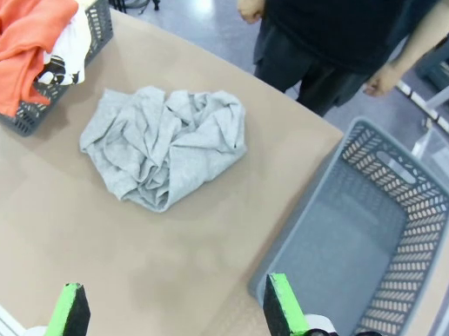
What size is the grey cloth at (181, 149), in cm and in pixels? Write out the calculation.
Real size ≈ 26.8 cm
Endpoints: (81, 149), (245, 149)
Size in the image = 245 − 81 = 164 px
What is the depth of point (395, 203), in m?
0.49
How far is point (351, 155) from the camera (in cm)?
48.2
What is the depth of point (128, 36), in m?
0.56
